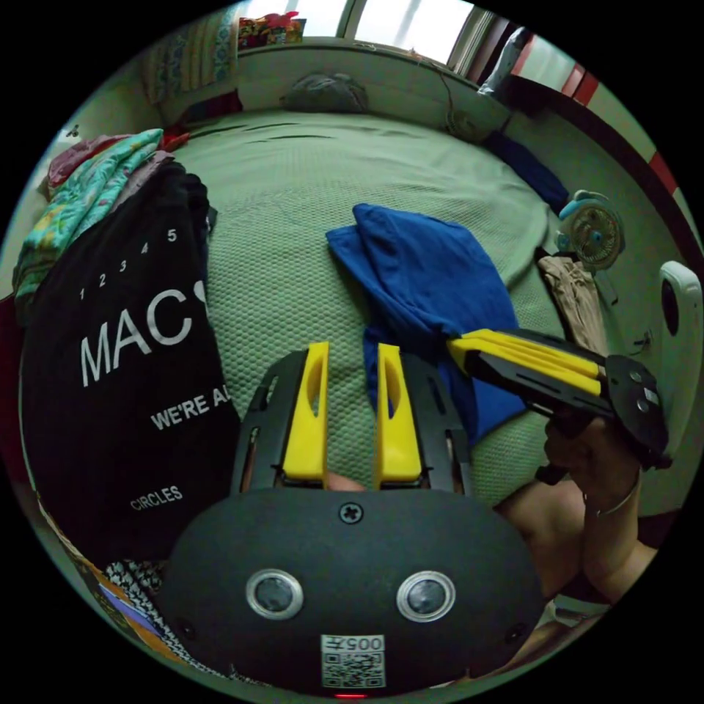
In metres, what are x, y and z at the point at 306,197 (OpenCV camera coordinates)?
(-0.093, -0.315, 0.329)

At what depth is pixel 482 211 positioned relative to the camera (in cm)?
43.8

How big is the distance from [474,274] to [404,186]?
1.005 feet

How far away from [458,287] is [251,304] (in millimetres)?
314

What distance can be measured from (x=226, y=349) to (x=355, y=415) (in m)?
0.186

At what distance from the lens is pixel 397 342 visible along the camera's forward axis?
251mm

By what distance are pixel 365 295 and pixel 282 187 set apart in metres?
0.322

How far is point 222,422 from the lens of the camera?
0.544 feet

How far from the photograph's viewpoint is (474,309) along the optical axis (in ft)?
0.979

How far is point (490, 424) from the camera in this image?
0.880 ft

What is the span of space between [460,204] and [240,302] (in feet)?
1.906

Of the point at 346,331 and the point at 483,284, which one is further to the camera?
the point at 483,284

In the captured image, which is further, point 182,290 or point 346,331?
point 346,331

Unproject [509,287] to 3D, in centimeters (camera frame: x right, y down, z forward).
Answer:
(33.9, -15.3, 35.7)

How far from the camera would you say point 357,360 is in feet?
0.880

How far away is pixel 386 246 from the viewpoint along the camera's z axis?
0.888 feet

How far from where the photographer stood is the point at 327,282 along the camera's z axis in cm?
28.3

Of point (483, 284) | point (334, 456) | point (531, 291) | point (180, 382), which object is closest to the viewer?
point (180, 382)

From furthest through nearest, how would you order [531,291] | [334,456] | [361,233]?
[531,291]
[361,233]
[334,456]

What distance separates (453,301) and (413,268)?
0.264ft

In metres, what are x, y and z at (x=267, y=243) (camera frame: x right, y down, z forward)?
(-0.136, -0.180, 0.281)

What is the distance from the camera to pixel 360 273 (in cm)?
27.1

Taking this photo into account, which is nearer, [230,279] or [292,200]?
[230,279]
